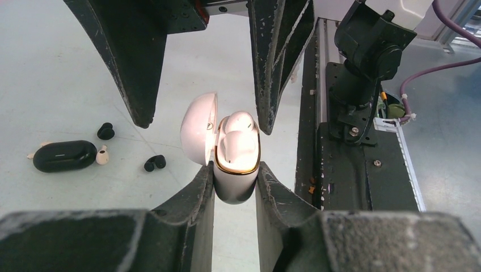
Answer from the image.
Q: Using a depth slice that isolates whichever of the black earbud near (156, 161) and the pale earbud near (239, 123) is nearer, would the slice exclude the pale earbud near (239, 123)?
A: no
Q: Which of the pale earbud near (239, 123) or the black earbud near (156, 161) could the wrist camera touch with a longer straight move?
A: the black earbud
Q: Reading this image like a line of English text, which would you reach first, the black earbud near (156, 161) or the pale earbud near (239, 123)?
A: the black earbud
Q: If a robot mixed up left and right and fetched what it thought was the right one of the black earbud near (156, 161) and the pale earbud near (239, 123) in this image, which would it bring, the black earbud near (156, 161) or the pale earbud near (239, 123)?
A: the black earbud
